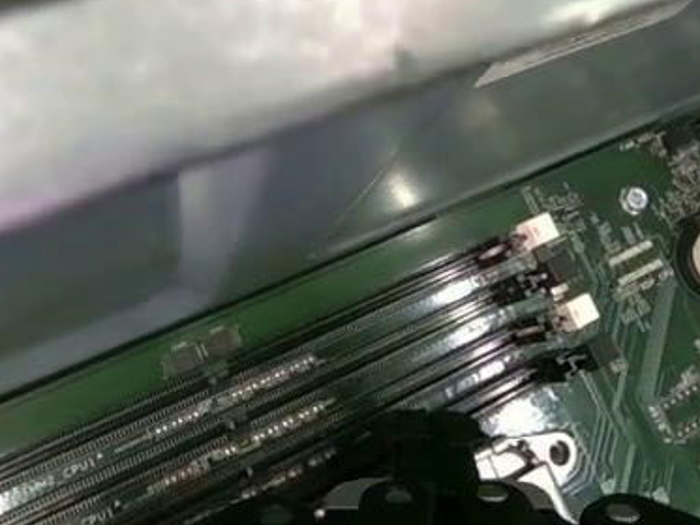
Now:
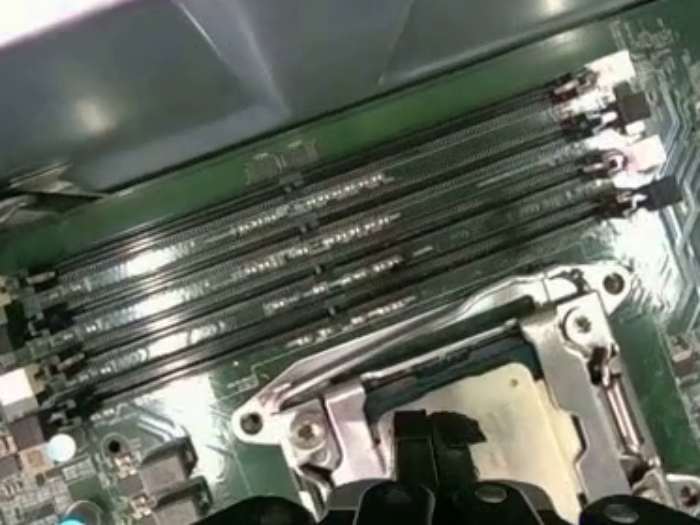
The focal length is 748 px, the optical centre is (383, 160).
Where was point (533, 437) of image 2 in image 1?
out of view
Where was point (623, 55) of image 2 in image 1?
[545, 217]
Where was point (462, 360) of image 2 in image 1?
out of view
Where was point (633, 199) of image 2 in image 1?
[571, 360]
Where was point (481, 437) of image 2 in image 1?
out of view
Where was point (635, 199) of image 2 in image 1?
[573, 360]
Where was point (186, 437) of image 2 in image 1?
out of view
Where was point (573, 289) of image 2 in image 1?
[521, 464]
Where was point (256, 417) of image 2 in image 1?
out of view
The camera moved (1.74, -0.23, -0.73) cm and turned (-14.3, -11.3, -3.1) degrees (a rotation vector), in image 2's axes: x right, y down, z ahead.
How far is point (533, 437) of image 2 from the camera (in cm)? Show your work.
In image 1: out of view, so can't triangulate
Depth by eye ≈ 17.4 cm
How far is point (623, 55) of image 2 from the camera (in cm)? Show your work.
In image 1: (545, 217)
Lens distortion: small
Corrected for the turn = (545, 217) rotated by (14.3, 11.3, 3.1) degrees = (714, 40)
Shift in x = 714 - 623 = 91 px
Pixels from centre = 714 - 383 = 331 px
Depth = (focal length · move right - pixels from centre · move ahead) / shift = (748 · 1.74 - 331 · (-0.73)) / 91 = (1301.52 - (-241.63)) / 91 = 1543.15 / 91 = 17.0 cm
